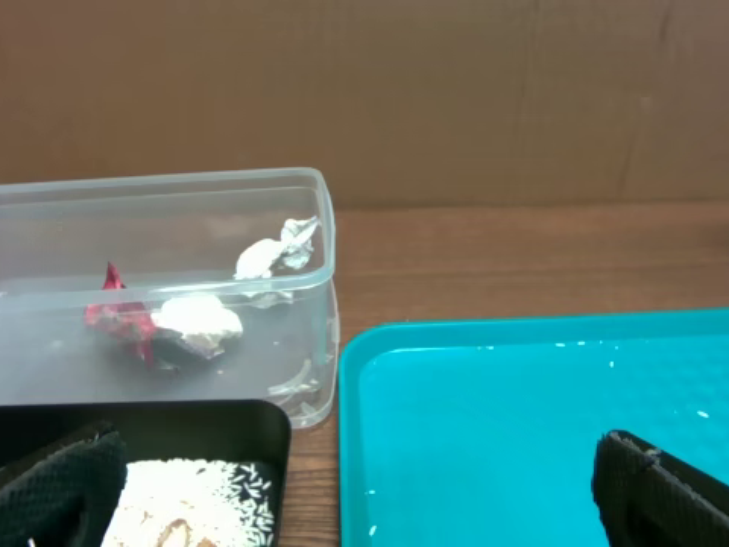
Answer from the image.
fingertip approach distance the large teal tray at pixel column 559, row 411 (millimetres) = 177
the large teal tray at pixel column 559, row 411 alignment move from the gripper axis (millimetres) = right 129, then down 147
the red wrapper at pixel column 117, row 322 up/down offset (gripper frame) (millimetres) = down 71
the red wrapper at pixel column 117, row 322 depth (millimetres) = 272
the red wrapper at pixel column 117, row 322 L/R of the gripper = left
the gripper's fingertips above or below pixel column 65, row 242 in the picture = below
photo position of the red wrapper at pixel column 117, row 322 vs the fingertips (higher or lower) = higher
